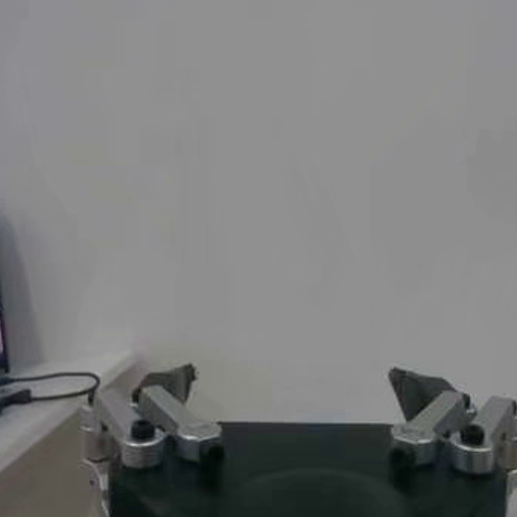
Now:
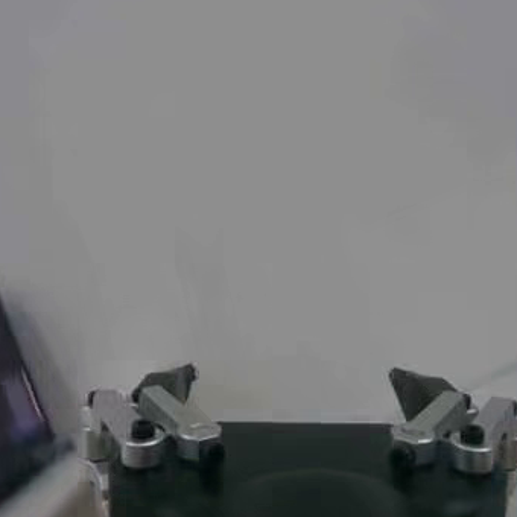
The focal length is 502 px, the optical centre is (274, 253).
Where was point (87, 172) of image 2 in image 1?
[113, 125]
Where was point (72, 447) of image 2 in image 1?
[29, 397]
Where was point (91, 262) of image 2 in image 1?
[93, 214]
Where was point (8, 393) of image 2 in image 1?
out of view
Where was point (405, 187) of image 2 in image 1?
[415, 238]
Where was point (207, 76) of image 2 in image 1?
[260, 70]
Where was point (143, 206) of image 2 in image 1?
[159, 175]
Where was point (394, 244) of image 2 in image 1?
[388, 287]
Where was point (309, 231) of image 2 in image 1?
[312, 251]
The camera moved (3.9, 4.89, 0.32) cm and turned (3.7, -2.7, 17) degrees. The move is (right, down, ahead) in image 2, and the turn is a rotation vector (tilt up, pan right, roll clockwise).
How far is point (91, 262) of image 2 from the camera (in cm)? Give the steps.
Match in image 1: (93, 214)
Lens distortion: small
Without the rotation = (93, 214) rotated by (-3.7, 2.7, -17) degrees = (120, 297)
Parallax in y = 297 - 262 = 35 px
Pixels from centre = 297 - 253 = 44 px
Depth = (focal length * move down - pixels from centre * move ahead) / parallax = (502 * 4.89 - 44 * 0.32) / 35 = (2454.78 - 14.08) / 35 = 2440.7 / 35 = 69.7 cm
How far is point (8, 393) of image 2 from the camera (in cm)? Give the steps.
Match in image 1: out of view, so can't triangulate
Estimated depth: about 69.0 cm
